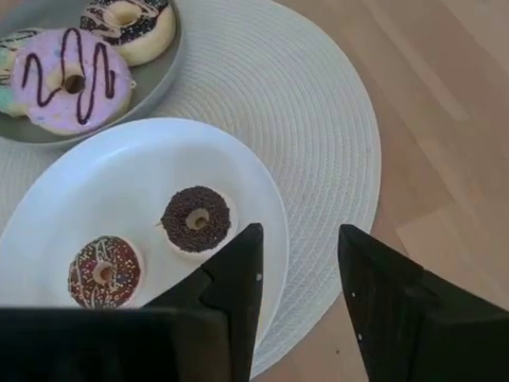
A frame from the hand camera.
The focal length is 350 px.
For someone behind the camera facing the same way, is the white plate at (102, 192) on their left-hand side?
yes
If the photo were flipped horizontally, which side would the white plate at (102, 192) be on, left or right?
right
